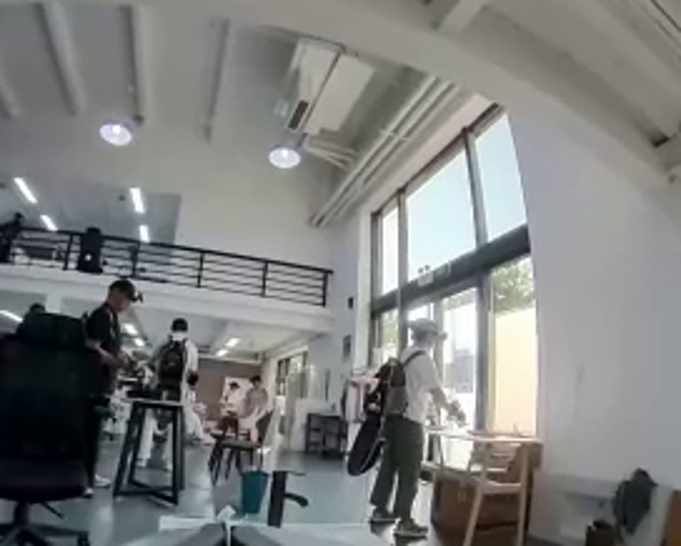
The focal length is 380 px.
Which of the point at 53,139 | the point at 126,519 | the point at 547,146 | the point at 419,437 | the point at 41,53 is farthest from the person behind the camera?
the point at 53,139

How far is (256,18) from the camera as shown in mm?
1553

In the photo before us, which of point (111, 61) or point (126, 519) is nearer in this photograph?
point (126, 519)

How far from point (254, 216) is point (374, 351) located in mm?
3742

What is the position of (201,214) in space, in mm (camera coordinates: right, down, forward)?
(-2789, -1281, 7451)

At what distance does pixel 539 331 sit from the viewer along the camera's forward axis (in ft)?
11.176

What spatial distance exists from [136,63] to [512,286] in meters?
6.670

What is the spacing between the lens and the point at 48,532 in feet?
3.583

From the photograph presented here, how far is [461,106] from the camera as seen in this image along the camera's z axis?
16.729 feet

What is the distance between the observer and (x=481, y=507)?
2.594 m

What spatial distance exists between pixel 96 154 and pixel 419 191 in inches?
250.59

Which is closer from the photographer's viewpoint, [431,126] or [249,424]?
[249,424]

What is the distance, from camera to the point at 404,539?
2378 millimetres

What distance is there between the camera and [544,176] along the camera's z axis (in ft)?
12.096

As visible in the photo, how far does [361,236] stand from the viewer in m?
7.429

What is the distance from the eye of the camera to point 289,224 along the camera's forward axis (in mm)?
8198

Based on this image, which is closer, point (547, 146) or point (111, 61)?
point (547, 146)

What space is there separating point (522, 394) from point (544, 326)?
818 mm

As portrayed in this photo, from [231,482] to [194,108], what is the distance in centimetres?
690.6

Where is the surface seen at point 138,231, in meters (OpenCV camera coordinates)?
(-4.285, -1.025, 7.446)

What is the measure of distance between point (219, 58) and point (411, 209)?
4.089 meters

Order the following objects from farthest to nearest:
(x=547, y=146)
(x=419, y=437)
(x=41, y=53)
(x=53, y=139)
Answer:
(x=53, y=139) → (x=41, y=53) → (x=547, y=146) → (x=419, y=437)

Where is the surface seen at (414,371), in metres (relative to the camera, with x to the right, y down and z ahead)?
(0.569, 0.722, 2.836)
